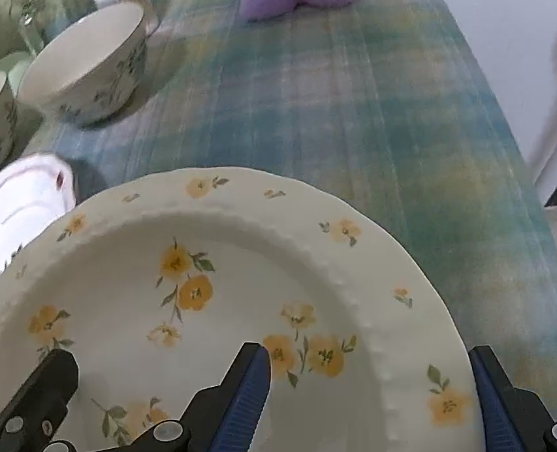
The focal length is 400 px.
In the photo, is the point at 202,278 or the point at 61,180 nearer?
the point at 202,278

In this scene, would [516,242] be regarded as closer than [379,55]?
Yes

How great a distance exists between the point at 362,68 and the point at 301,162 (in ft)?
0.335

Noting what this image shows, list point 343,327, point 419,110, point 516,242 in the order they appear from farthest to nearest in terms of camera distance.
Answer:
1. point 419,110
2. point 516,242
3. point 343,327

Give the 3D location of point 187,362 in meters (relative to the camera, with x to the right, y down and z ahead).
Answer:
(-0.036, 0.050, 0.143)

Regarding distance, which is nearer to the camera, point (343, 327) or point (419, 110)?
point (343, 327)

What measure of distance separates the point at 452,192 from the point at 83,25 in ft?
1.158

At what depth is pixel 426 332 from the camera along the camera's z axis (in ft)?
0.336

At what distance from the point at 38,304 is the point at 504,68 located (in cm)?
69.1

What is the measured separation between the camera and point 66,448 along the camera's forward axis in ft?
0.233

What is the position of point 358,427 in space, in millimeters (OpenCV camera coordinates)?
(20, 56, 100)

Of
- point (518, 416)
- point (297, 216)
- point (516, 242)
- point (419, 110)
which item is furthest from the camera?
point (419, 110)

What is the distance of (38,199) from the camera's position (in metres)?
0.285

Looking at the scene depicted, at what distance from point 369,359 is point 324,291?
2.8 cm

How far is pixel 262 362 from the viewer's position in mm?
111

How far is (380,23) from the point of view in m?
0.322

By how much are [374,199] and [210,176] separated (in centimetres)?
10.8

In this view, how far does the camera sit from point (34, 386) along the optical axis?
11.0 cm

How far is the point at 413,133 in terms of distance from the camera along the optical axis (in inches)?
9.80

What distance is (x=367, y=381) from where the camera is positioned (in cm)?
10.2

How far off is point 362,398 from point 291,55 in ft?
0.946

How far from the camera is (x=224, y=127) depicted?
11.35 inches

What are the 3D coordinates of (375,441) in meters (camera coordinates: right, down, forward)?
(0.023, 0.056, 0.092)
